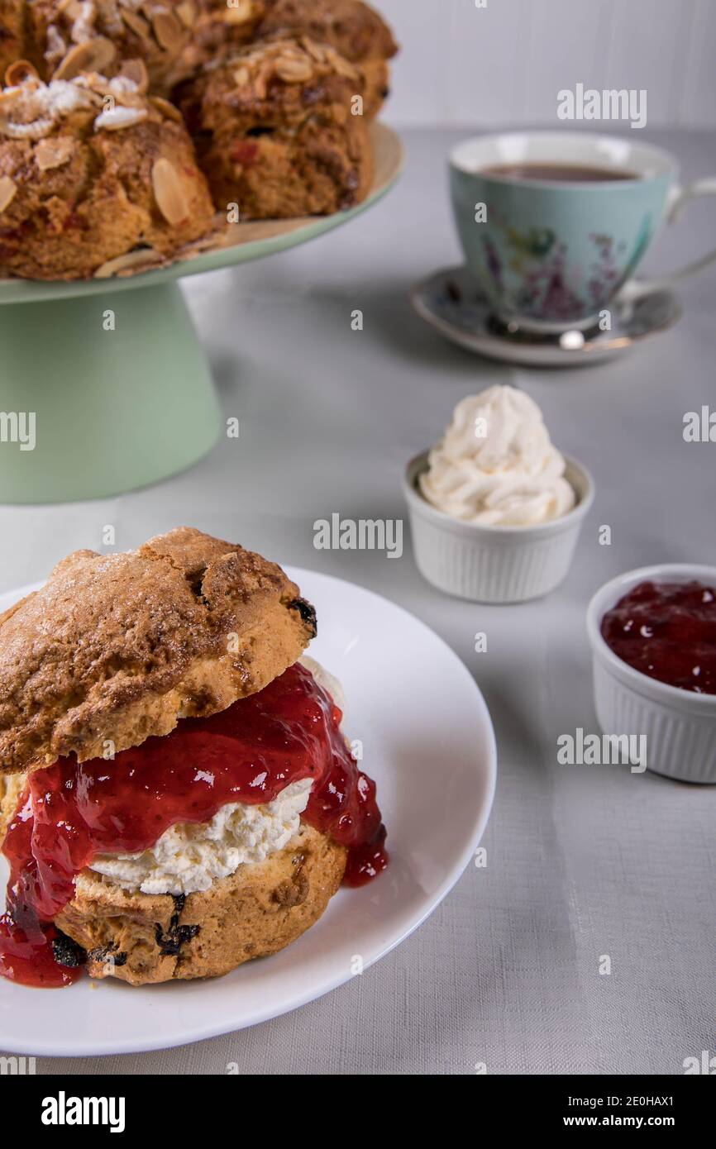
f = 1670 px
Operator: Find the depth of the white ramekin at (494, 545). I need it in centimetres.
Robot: 64.4 centimetres
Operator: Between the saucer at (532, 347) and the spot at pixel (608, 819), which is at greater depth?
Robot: The saucer at (532, 347)
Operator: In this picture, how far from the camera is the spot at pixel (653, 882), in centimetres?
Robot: 54.8 centimetres
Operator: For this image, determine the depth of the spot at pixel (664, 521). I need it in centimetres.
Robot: 71.8 centimetres
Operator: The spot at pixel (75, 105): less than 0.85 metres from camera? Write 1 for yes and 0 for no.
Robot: 1
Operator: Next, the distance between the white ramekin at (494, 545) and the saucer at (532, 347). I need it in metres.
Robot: 0.206 metres
